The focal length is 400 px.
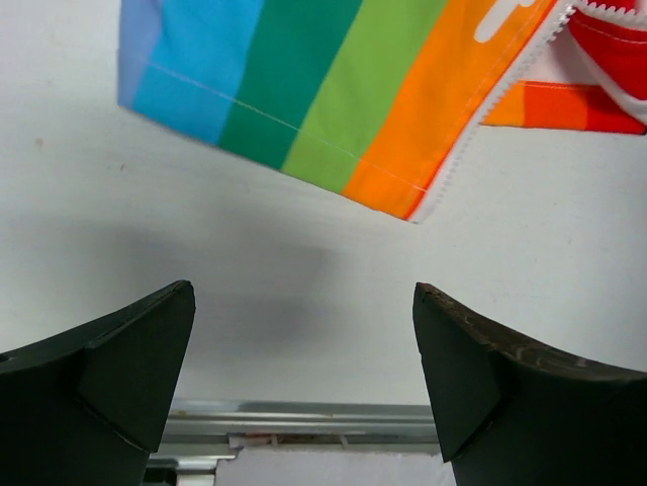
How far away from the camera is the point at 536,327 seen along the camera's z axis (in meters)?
0.265

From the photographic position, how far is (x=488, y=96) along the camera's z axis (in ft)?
0.615

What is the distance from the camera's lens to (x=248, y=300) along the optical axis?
8.47 inches

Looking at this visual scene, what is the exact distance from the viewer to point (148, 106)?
0.551 feet

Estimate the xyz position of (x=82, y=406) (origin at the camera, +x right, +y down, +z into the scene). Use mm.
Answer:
(-48, 33, 81)

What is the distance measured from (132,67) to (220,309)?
0.122 metres

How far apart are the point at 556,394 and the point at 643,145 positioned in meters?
0.238

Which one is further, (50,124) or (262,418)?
(262,418)

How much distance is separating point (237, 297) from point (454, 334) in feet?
0.444

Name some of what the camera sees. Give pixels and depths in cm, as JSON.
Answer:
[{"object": "rainbow panel", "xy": [334, 91], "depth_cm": 17.9}]

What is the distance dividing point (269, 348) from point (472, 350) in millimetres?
158

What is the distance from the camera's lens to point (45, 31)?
15.1cm

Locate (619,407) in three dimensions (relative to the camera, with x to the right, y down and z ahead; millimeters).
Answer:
(37, 19, 48)

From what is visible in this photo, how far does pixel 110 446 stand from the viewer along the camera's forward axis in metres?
0.091

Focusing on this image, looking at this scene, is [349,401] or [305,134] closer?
[305,134]

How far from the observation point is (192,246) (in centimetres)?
19.7

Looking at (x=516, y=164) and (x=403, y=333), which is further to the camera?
(x=403, y=333)

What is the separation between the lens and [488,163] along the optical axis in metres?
0.210
